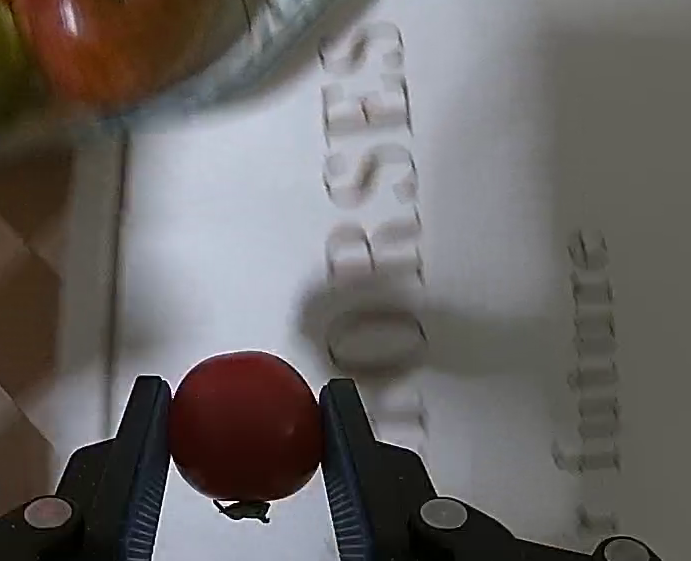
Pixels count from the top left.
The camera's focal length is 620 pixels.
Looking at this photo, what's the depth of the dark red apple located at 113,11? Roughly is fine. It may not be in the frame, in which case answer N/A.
The dark red apple located at 113,11 lies at roughly 150 mm from the camera.
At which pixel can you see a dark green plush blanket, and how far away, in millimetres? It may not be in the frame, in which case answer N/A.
N/A
